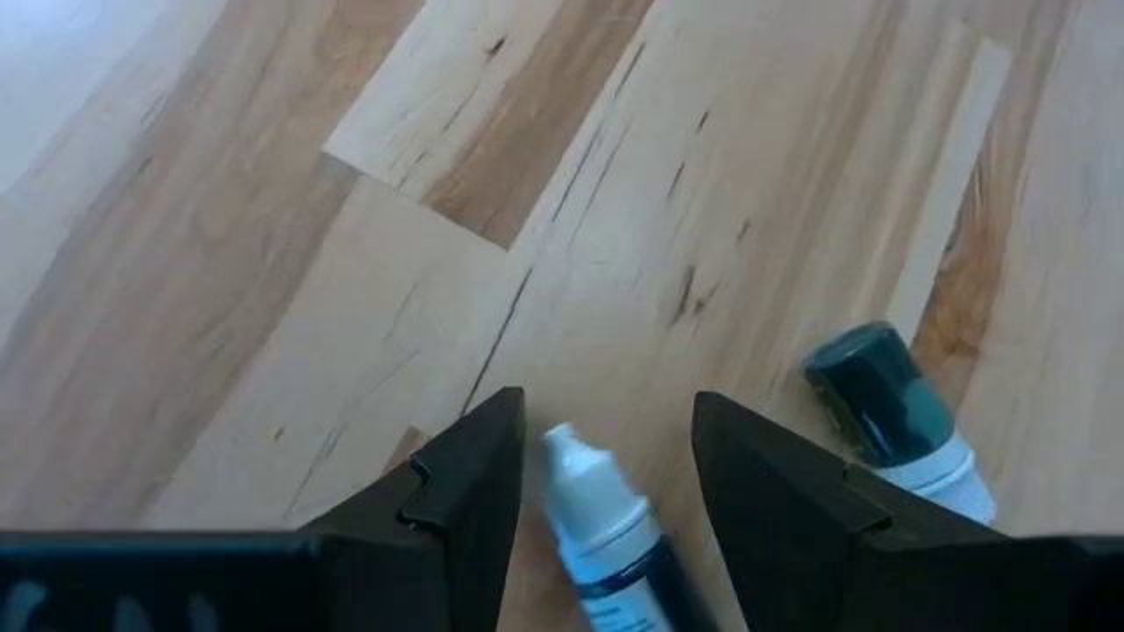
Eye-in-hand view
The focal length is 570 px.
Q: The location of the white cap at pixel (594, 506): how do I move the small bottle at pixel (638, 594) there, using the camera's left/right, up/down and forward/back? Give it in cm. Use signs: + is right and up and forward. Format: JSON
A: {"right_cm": -0.7, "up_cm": 1.4, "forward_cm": 0.3}
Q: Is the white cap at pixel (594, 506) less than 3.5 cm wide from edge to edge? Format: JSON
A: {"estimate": true}
